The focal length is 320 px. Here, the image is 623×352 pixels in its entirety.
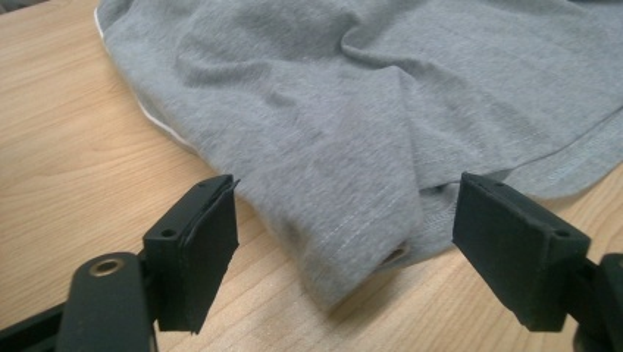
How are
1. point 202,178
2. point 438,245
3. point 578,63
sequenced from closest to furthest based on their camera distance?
point 438,245 < point 202,178 < point 578,63

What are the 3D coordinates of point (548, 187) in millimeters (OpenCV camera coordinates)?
(121, 6, 162)

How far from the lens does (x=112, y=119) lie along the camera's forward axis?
209 mm

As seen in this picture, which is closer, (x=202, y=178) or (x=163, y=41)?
(x=202, y=178)

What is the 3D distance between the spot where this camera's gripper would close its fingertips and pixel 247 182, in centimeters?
5.0

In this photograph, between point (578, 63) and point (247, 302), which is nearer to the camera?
point (247, 302)

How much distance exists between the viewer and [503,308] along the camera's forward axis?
0.132 metres

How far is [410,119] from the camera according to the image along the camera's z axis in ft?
0.608

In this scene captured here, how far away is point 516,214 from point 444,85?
0.147 m

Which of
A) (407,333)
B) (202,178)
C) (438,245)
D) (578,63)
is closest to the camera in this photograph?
(407,333)

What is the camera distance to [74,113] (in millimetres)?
215

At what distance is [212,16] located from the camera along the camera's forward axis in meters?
0.203

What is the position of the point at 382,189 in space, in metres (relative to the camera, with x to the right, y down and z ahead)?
(0.027, 0.005, 0.123)

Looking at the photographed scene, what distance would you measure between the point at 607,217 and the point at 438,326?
0.337ft

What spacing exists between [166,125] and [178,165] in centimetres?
2.7

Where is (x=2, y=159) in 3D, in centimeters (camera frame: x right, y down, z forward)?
(-18.8, -1.0, 19.2)

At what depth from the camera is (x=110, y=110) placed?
21.5 cm

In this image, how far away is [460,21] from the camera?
0.259 m

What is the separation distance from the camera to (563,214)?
6.07 inches

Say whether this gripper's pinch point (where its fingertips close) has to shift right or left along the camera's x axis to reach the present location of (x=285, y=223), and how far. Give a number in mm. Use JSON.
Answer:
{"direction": "left", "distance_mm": 20}

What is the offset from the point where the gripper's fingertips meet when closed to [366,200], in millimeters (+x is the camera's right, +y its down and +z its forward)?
(11, 2, 8)

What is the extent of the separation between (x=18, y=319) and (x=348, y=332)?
14.2 cm

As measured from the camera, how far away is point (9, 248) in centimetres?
15.7

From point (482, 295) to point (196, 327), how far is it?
0.119 meters

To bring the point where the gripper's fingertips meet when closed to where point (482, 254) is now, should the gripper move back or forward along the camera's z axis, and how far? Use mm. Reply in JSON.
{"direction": "back", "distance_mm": 27}

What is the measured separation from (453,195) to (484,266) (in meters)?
0.079

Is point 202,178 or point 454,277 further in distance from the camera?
point 202,178
